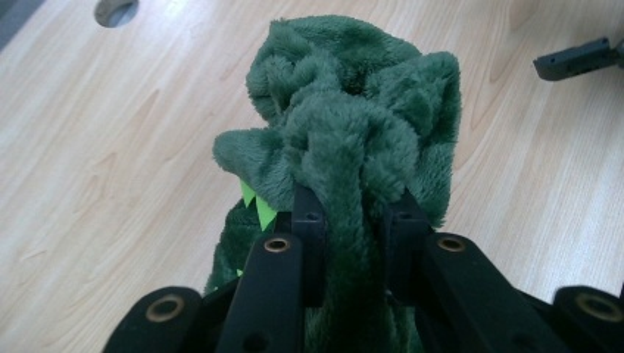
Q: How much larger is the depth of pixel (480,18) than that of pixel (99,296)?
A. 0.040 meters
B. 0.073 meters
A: A.
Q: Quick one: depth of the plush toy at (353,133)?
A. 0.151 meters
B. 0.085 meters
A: B.
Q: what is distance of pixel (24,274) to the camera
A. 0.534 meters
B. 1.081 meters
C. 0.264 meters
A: C.
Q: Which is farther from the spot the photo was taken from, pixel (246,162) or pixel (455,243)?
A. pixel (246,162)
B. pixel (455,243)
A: A.
